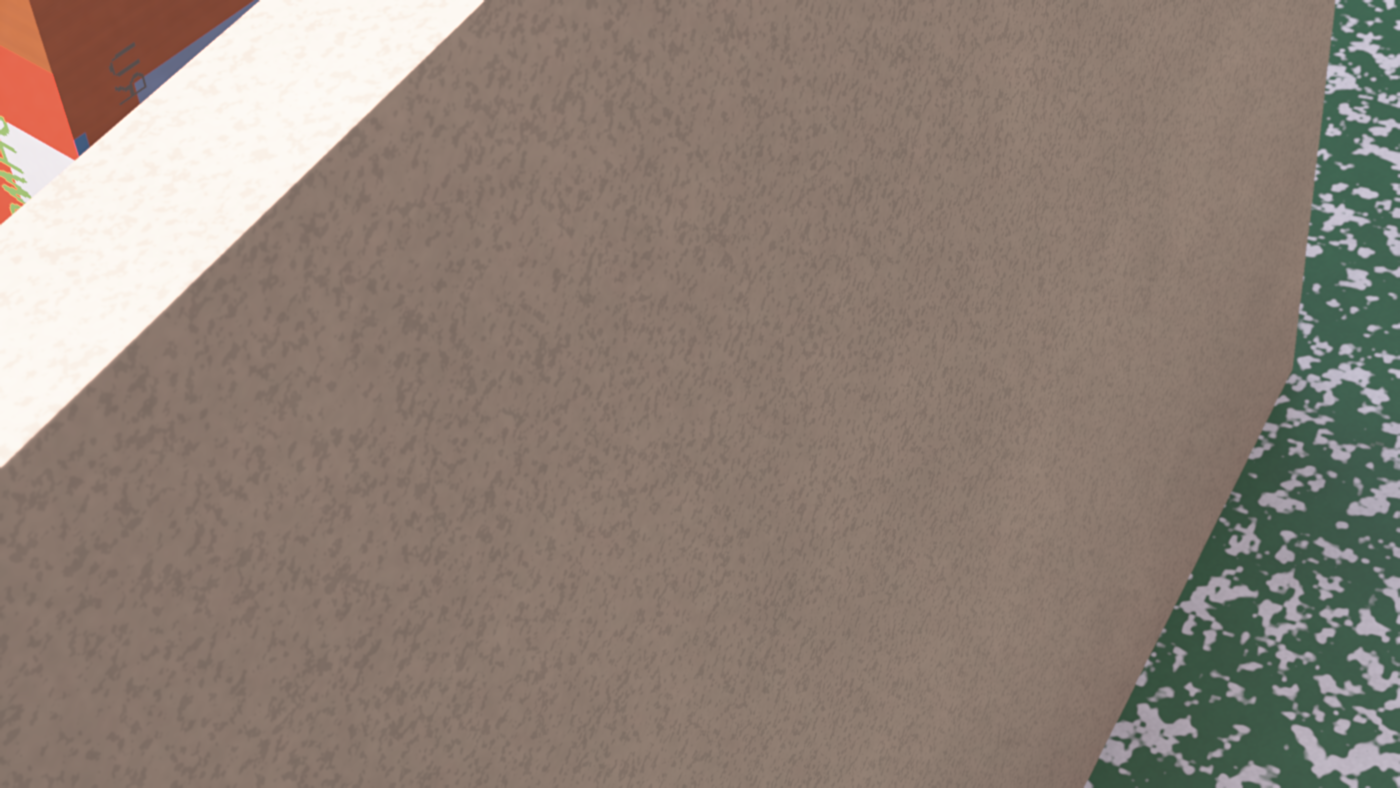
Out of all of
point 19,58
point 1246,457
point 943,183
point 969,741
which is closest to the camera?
point 19,58

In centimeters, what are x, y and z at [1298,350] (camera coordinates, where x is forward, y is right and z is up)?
(39.3, 12.1, 0.9)

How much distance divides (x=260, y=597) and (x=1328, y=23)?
26.3 cm

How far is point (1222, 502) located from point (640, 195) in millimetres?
248

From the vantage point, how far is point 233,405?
108 millimetres

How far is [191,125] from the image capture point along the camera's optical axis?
0.11 metres

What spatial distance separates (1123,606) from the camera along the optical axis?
0.32 m

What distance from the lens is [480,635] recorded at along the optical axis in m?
0.14

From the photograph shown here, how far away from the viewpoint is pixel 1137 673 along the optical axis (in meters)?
0.34

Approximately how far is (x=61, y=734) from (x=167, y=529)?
0.039 feet

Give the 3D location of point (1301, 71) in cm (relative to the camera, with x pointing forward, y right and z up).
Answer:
(32.1, 9.9, 5.3)

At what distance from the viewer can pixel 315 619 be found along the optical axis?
0.394 feet

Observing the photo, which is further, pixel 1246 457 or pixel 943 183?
pixel 1246 457

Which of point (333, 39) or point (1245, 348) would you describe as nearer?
point (333, 39)

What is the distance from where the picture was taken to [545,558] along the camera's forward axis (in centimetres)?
14.3

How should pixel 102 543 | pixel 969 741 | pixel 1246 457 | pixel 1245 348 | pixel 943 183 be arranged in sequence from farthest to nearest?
pixel 1246 457
pixel 1245 348
pixel 969 741
pixel 943 183
pixel 102 543

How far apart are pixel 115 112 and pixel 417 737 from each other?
0.208 feet

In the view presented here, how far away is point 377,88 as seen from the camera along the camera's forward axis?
0.369ft

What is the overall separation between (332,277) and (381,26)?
0.053 ft

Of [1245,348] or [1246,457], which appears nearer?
[1245,348]

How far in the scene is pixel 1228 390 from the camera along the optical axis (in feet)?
1.12

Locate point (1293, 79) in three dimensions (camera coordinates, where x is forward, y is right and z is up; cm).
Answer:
(31.8, 9.7, 5.1)

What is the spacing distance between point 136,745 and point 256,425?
0.062 ft
